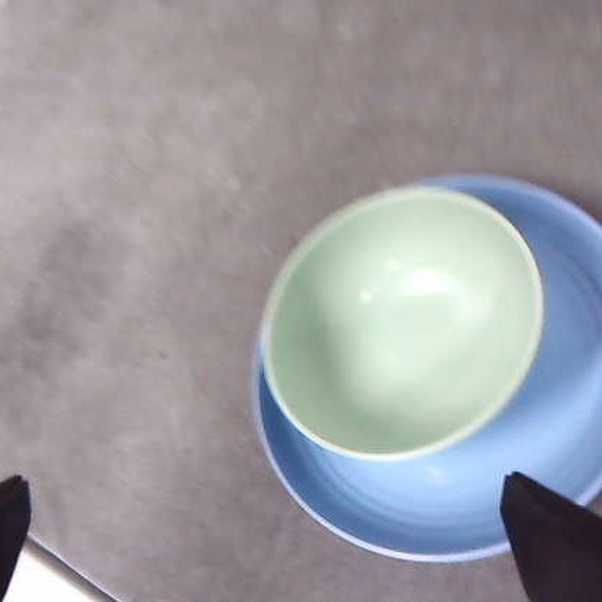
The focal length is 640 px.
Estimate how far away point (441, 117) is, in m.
0.397
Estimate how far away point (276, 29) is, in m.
0.503
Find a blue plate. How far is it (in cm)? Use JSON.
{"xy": [569, 427], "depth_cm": 30.4}
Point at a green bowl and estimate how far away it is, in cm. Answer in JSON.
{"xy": [404, 313], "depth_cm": 36.4}
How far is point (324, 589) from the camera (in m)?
0.339
